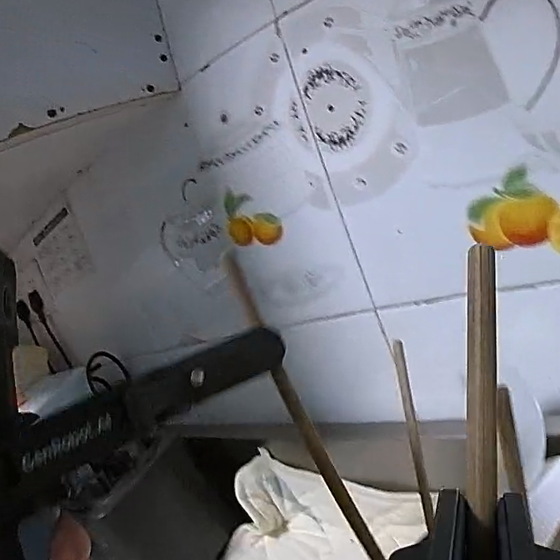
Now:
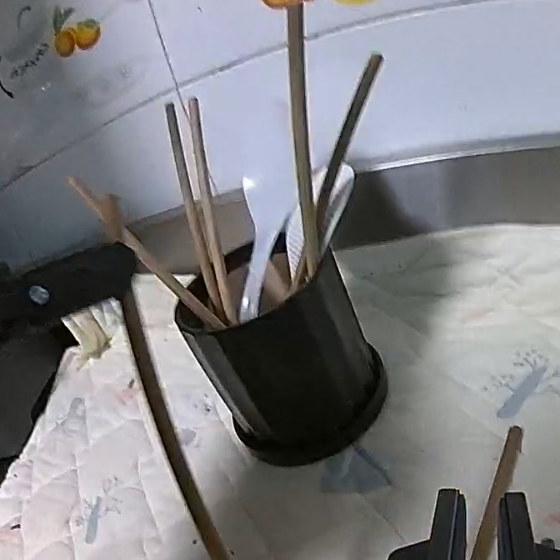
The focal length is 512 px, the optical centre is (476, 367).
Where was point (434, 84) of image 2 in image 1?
out of view
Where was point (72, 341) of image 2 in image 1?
[246, 518]
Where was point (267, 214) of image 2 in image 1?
hidden
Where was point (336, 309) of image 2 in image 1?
out of view
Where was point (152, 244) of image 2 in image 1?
[343, 453]
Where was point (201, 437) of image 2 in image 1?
out of view
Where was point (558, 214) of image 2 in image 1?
out of view
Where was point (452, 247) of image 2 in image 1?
out of view
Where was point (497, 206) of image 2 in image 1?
out of view
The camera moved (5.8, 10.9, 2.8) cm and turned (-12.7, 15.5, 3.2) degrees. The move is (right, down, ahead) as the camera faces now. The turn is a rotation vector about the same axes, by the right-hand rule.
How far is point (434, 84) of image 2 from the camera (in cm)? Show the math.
Match in image 1: out of view, so can't triangulate
Estimated depth ≈ 33.0 cm
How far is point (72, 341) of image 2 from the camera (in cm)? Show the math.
Match in image 1: (246, 518)
Lens distortion: too large to triangulate
Estimated depth ≈ 46.0 cm
